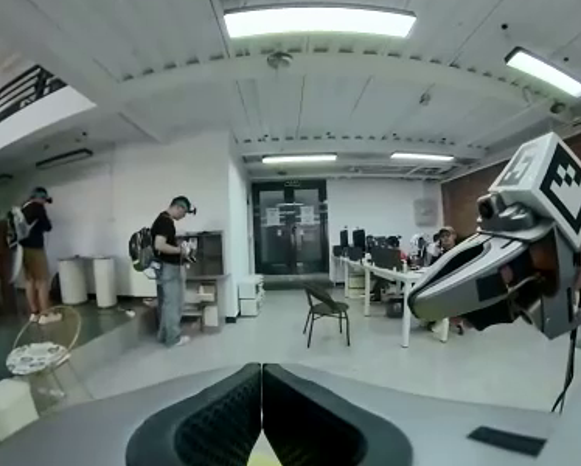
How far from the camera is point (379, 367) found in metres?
1.893

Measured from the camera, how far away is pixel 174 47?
163.4 cm

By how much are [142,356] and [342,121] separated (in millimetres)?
4044

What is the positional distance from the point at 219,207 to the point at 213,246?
55.3 cm

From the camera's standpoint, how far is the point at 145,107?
94.46 inches

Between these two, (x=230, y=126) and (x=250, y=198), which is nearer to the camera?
(x=230, y=126)

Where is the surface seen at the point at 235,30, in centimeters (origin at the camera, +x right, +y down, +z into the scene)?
(-30.4, -128.2, 119.6)

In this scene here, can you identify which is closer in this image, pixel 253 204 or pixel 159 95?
pixel 159 95

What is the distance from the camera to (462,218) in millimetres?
4781

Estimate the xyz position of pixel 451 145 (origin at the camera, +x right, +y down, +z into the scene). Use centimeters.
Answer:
(319.0, -173.8, 413.5)

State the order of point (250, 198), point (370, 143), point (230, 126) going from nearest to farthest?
point (230, 126) < point (370, 143) < point (250, 198)

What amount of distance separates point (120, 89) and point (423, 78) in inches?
120.95

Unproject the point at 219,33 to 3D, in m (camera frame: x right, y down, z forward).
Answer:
(-0.540, -1.704, 1.597)

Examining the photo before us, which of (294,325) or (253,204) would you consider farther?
(253,204)

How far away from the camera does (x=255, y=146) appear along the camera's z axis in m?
3.912

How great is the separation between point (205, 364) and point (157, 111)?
3044 mm

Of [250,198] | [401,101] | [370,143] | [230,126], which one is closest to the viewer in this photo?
[401,101]

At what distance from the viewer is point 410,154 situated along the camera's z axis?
12.381 feet

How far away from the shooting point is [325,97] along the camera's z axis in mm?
2751

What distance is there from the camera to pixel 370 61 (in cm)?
199.7

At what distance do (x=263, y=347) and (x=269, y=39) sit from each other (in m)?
3.020

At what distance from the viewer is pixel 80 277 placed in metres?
2.629

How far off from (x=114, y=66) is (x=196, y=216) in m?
2.080
